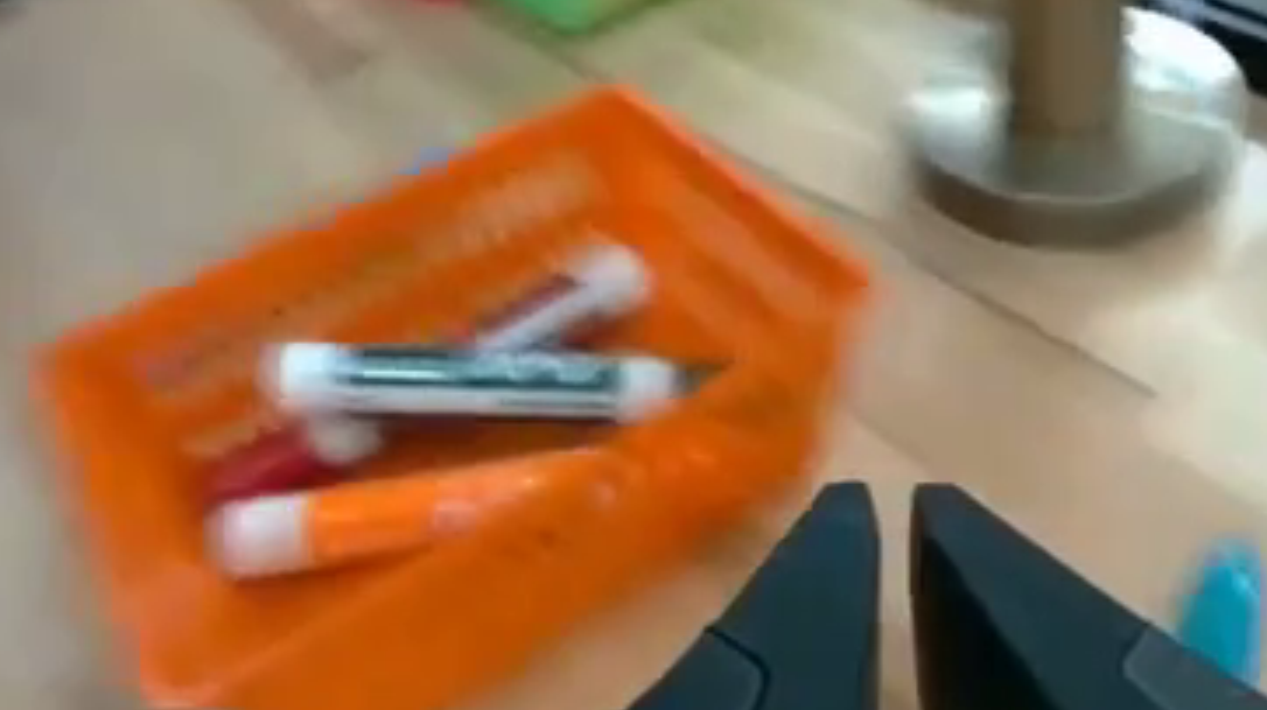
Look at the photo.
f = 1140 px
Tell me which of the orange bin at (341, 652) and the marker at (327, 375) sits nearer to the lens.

The orange bin.

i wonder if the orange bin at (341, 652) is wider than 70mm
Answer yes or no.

Yes.

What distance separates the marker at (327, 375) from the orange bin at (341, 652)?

3.3in.

